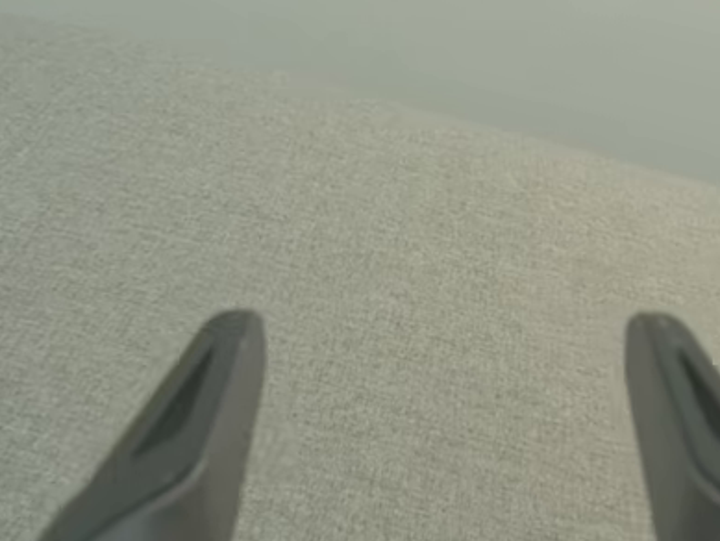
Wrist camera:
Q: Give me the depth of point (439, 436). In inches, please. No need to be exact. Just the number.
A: 11
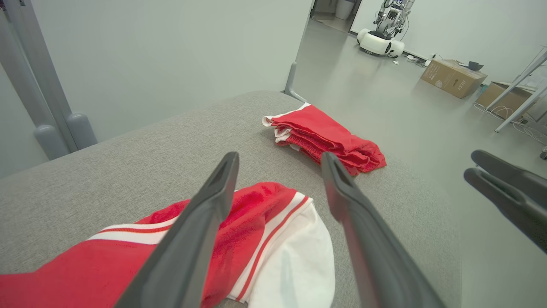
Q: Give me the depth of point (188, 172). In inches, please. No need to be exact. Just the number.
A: 11
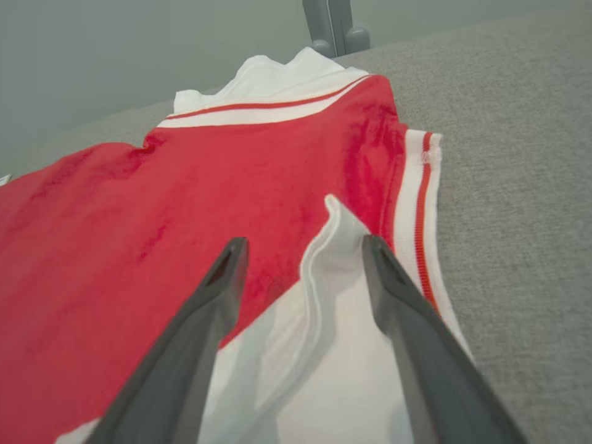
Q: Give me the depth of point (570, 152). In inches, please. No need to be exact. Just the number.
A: 5
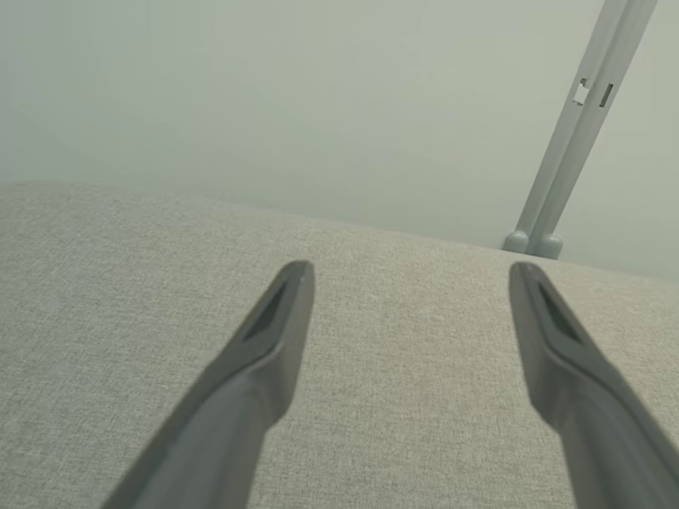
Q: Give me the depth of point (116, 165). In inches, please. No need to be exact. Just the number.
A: 28
